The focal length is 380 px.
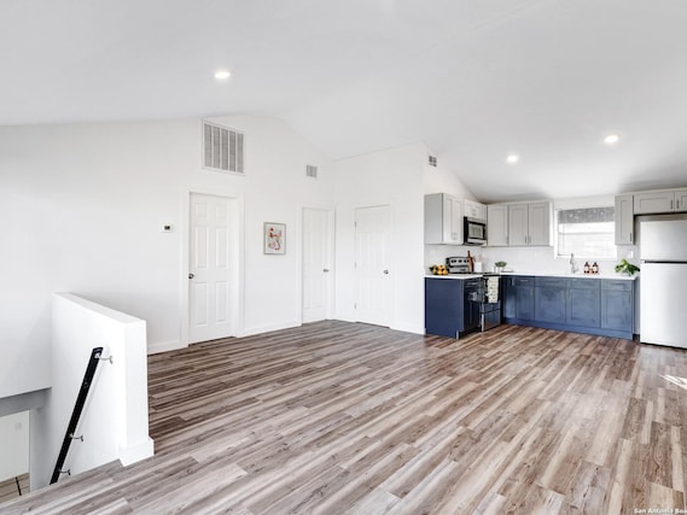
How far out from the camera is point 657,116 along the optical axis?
4284 millimetres

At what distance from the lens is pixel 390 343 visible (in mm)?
5194

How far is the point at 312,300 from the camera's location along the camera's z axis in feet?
21.8

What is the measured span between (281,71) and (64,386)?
12.0 ft

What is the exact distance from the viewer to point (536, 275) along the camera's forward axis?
6.33 metres

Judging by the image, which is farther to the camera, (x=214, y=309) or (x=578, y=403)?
(x=214, y=309)

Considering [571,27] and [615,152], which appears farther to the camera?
[615,152]

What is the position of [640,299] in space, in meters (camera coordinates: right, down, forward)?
(4.19, 0.60, 5.26)

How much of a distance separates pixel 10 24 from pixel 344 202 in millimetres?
5298

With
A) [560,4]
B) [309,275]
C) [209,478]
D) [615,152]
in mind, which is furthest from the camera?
[309,275]

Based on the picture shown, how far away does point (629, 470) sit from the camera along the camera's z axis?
2.15m

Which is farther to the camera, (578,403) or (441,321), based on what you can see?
(441,321)

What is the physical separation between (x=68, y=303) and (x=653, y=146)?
22.4 ft

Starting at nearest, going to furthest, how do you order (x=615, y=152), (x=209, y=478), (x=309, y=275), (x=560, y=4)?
1. (x=209, y=478)
2. (x=560, y=4)
3. (x=615, y=152)
4. (x=309, y=275)

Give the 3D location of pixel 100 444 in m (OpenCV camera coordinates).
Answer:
(-1.78, 1.37, 2.83)

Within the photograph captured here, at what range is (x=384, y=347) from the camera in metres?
4.94

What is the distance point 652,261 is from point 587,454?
404cm

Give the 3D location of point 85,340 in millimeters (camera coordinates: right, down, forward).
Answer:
(-2047, 661, 3056)

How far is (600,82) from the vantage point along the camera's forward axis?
3.94 meters

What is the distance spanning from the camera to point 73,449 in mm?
3528

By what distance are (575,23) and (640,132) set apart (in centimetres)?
215

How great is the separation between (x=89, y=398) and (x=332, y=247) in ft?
14.6

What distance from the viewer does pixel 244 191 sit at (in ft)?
18.5
